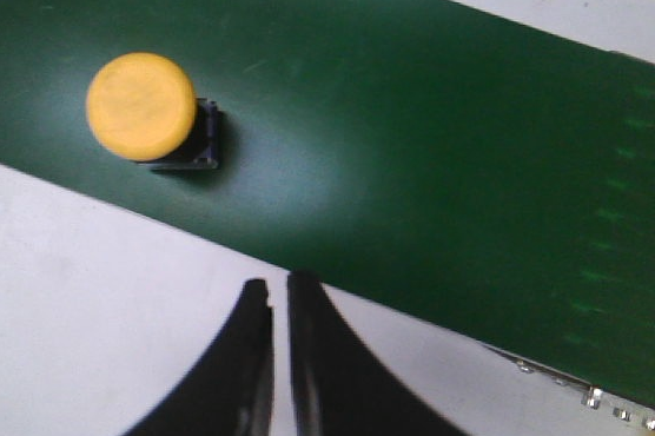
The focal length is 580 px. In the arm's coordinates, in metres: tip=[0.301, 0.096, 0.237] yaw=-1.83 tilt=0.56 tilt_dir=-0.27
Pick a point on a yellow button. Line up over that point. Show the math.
Yellow button: at (140, 94)
Going straight down, the gripper lands at: (285, 300)
Gap right in the image ≈ -0.046 m
Gap up in the image ≈ 0.068 m
Image right, in the arm's axes = (cos(yaw), sin(yaw)) = (cos(-1.83), sin(-1.83)) = (-0.256, -0.967)
Image up, in the arm's axes = (-sin(yaw), cos(yaw)) = (0.967, -0.256)
Move = gap right × image right + gap up × image up = -0.046 × (-0.256, -0.967) + 0.068 × (0.967, -0.256) = (0.078, 0.027) m
New position = tip + move = (0.301, 0.096) + (0.078, 0.027) = (0.379, 0.123) m
Length of the move = √(0.078² + 0.027²) = 0.083 m
Already lined up (within 0.02 m)? 0.083 ≥ 0.02, so no
